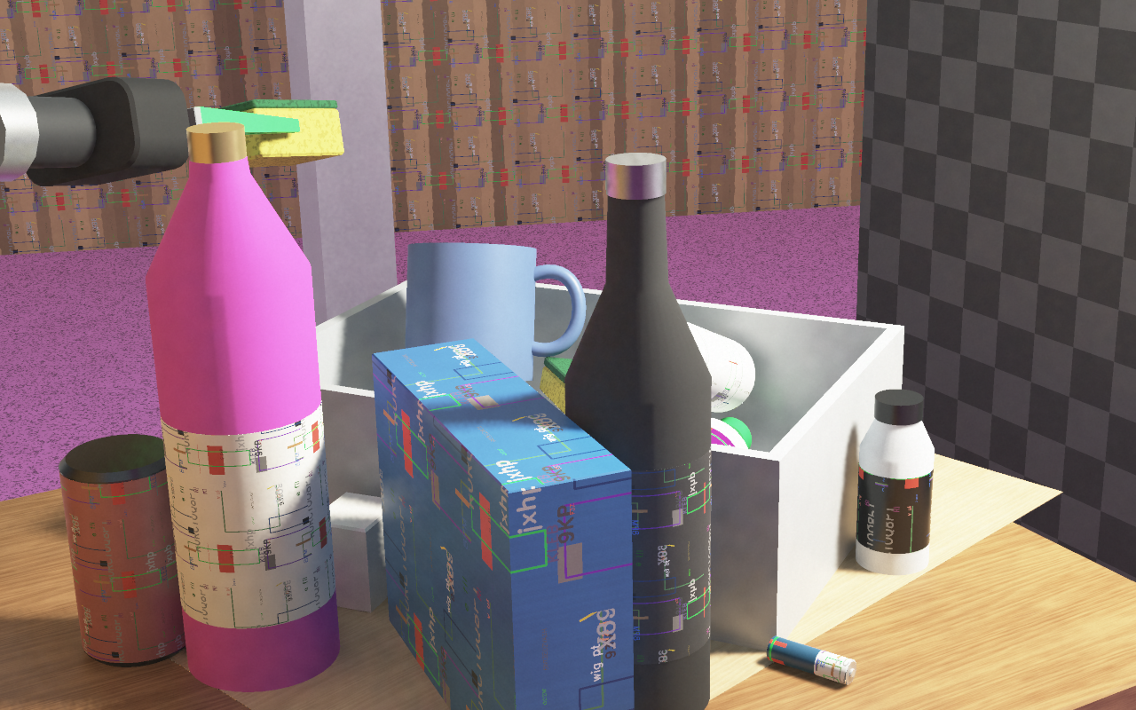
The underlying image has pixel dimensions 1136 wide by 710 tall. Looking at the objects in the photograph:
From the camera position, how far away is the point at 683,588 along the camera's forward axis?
0.860 meters

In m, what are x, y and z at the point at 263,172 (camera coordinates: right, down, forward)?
(-0.789, -0.472, 4.285)

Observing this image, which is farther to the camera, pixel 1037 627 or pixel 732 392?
pixel 732 392

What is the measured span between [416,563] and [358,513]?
0.105 meters

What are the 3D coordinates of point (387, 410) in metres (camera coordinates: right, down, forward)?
(-0.102, 0.031, 0.933)

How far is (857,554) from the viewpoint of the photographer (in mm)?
1061

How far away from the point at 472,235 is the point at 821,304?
1057 mm

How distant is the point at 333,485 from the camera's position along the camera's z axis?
3.491 feet

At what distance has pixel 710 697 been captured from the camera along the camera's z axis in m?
0.911

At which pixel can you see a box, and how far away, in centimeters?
(501, 536), 77.4 centimeters

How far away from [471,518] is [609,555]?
0.073 metres

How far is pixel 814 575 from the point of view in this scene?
1008 millimetres

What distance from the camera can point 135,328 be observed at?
11.958ft

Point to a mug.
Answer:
[485,300]

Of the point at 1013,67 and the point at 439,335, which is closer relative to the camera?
the point at 439,335

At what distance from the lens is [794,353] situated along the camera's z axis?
3.834 ft

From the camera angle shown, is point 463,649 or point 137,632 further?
point 137,632

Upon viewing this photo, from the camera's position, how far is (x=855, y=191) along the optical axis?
4527 millimetres

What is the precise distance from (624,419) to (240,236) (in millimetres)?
222
